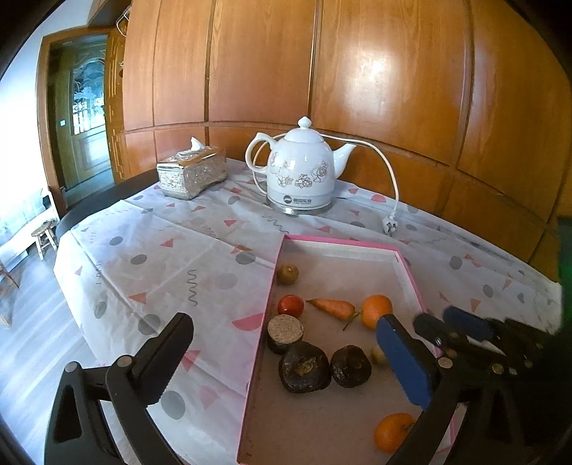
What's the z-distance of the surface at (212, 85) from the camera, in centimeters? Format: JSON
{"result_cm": 54.5}
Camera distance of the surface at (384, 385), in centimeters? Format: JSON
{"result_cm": 17.1}
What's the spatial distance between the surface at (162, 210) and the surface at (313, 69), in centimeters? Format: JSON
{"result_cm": 50.5}
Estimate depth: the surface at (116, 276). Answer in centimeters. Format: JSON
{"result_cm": 26.0}
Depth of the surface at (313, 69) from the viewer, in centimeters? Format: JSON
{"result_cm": 41.4}
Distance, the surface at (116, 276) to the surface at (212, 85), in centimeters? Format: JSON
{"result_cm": 64.3}
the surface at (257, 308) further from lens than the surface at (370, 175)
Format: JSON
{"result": false}
